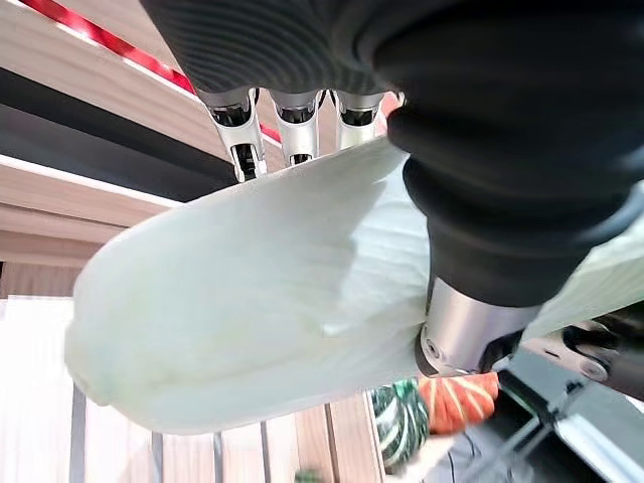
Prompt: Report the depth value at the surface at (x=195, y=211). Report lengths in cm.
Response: Estimated at 11.3 centimetres.

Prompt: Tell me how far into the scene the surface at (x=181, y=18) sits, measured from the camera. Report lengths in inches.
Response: Maybe 2.5 inches.

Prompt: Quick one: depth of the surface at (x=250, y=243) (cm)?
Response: Its depth is about 10.4 centimetres.

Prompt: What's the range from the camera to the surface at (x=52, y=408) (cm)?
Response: Maybe 32.4 centimetres.

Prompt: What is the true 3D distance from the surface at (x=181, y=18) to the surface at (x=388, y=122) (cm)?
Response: Looks like 4.7 centimetres.

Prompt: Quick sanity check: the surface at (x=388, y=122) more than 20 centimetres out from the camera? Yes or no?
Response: No.

